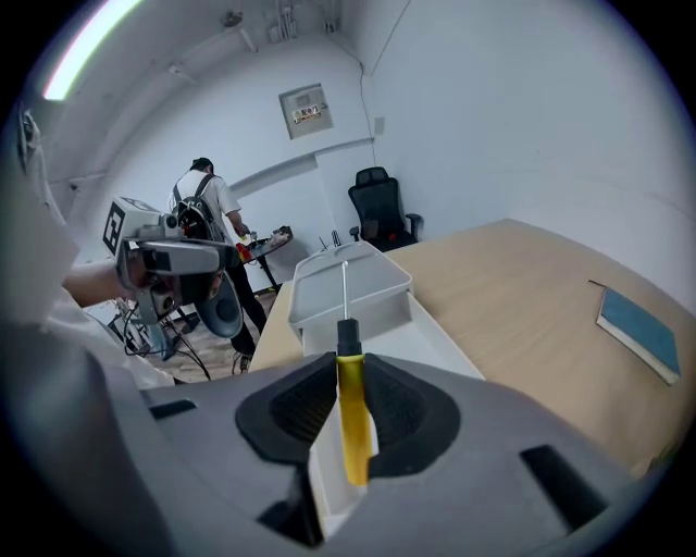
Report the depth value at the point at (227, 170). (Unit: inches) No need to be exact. Roughly 56 inches.
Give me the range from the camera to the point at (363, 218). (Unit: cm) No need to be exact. 164 centimeters from the camera.
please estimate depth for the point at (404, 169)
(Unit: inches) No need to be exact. It's 51 inches away.
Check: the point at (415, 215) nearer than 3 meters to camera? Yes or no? yes
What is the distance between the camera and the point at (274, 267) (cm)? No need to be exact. I'd say 205 centimeters.
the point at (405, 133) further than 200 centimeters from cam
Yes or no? no
